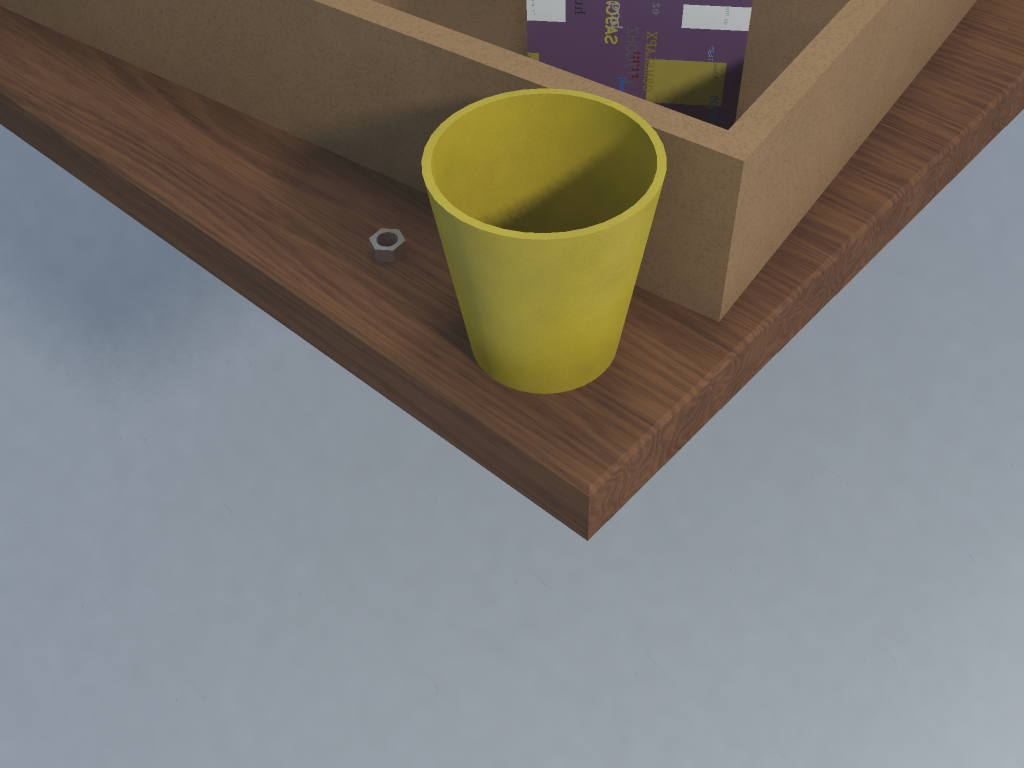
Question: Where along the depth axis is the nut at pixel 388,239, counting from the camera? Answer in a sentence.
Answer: It's 0.467 meters away.

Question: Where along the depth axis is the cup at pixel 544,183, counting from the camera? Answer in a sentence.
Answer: It's 0.416 meters away.

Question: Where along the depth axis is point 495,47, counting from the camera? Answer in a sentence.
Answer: It's 0.428 meters away.

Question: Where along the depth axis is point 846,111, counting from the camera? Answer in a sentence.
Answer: It's 0.462 meters away.

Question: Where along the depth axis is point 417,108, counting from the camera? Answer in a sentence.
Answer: It's 0.459 meters away.

